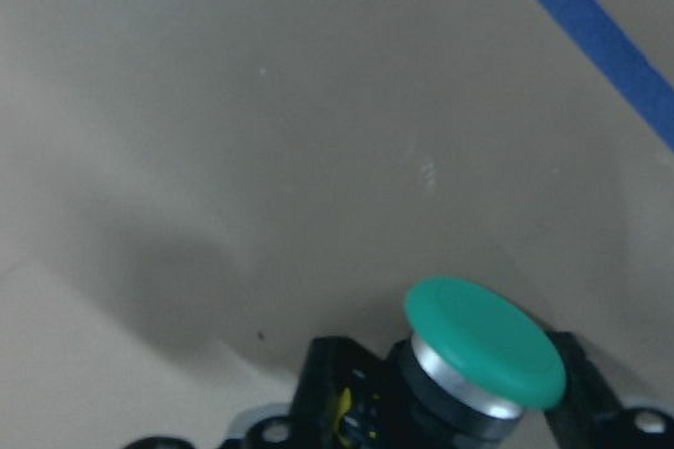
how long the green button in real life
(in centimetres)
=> 3.9
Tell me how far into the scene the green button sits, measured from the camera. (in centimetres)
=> 13.2
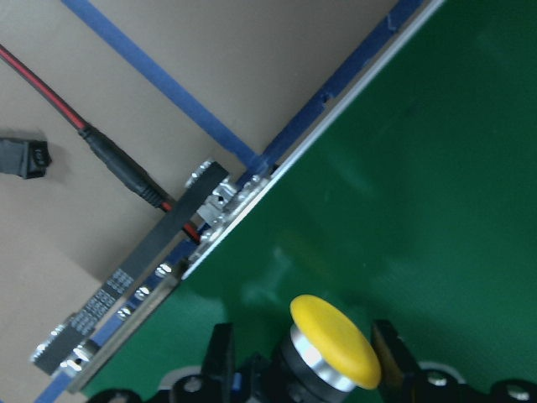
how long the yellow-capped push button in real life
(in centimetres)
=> 4.1
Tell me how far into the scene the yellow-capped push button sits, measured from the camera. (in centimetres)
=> 13.9
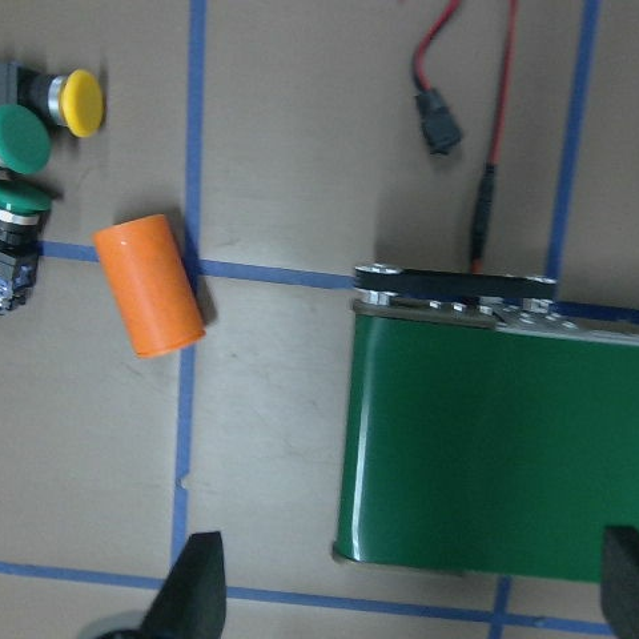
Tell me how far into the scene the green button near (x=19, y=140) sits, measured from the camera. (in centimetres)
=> 34.9
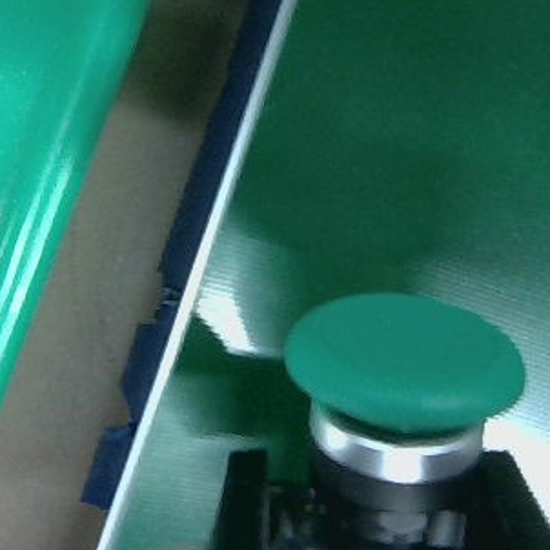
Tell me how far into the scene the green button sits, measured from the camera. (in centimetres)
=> 14.5
